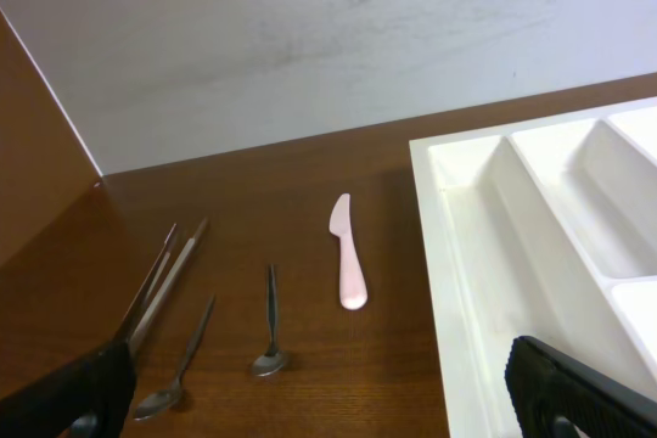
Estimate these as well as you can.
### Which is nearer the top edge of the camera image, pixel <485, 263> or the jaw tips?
pixel <485, 263>

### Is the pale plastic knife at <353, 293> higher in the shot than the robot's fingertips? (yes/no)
yes

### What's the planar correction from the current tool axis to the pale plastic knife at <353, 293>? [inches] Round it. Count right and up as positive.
[1, -5]

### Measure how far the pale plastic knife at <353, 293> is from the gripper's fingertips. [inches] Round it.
9

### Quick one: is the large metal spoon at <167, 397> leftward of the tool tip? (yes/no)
yes

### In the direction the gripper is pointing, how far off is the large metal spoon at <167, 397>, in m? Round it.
0.13

